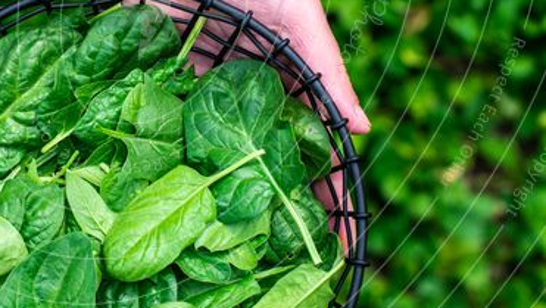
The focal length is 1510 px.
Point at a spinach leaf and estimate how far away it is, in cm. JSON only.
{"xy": [246, 128], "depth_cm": 70.7}
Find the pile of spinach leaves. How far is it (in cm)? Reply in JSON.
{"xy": [124, 226], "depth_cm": 69.9}
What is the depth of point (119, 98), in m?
0.73
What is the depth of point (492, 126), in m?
1.01
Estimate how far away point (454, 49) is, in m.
1.01
